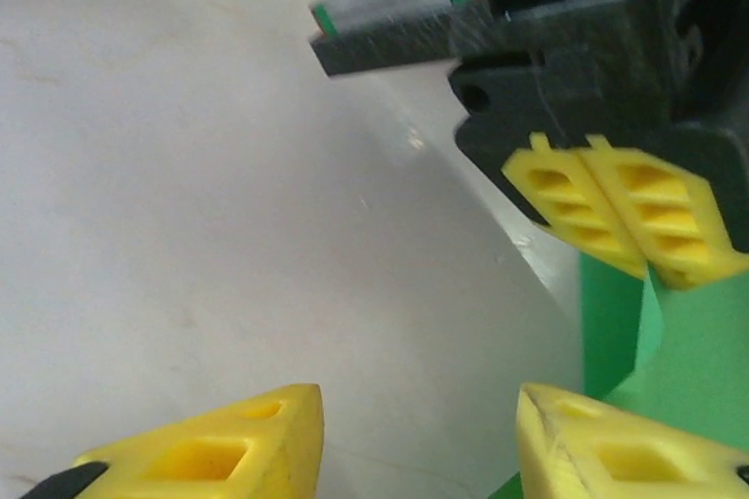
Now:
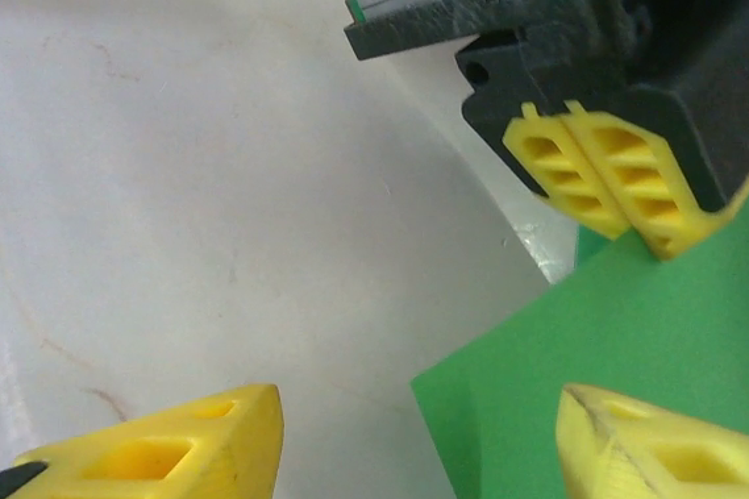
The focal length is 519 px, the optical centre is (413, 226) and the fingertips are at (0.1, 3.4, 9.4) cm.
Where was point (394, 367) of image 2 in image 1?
[385, 414]
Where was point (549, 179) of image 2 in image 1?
[553, 210]
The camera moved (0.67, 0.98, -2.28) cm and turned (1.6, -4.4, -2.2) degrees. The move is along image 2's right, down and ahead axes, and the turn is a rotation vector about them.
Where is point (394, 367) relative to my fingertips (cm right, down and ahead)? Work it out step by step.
Match in image 1: (385, 414)
Lens distortion: small
Corrected for the turn = (385, 414) rotated by (-1.6, 4.4, 2.2) degrees = (417, 430)
Disparity in y = 430 - 367 = 63 px
Pixels from centre = 430 - 226 = 204 px
Depth = (focal length * move down - pixels from centre * move ahead) / disparity = (519 * 0.98 - 204 * (-2.28)) / 63 = (508.62 - (-465.12)) / 63 = 973.74 / 63 = 15.5 cm
Right of the camera = (x - centre x) * depth / focal length = (394 - 413) * 15.5 / 519 = -0.6 cm
Down from the camera = (y - centre y) * depth / focal length = (367 - 226) * 15.5 / 519 = 4.2 cm
Offset = (right, down, depth) - fingertips = (-0.6, 4.2, 15.5) - (0.1, 3.4, 9.4) = (-0.7, 0.8, 6.1) cm
Between the fingers? no
